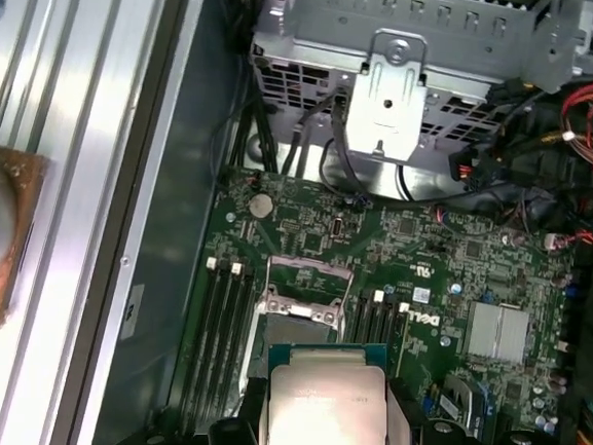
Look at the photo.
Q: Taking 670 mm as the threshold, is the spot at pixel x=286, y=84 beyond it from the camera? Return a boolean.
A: False
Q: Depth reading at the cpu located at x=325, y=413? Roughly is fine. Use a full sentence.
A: The camera depth at the cpu located at x=325, y=413 is 144 mm.
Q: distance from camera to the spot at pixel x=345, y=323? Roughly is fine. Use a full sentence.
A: From the viewpoint of this photo, the spot at pixel x=345, y=323 is 333 mm away.
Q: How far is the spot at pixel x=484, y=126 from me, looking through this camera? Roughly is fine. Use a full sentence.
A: The camera is separated from the spot at pixel x=484, y=126 by 307 mm.
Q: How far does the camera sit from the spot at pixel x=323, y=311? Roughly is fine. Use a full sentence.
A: In camera coordinates, the spot at pixel x=323, y=311 has a depth of 328 mm.
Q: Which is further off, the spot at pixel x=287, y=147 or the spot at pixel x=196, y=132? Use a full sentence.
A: When the spot at pixel x=287, y=147 and the spot at pixel x=196, y=132 are compared by camera distance, the farther is the spot at pixel x=287, y=147.
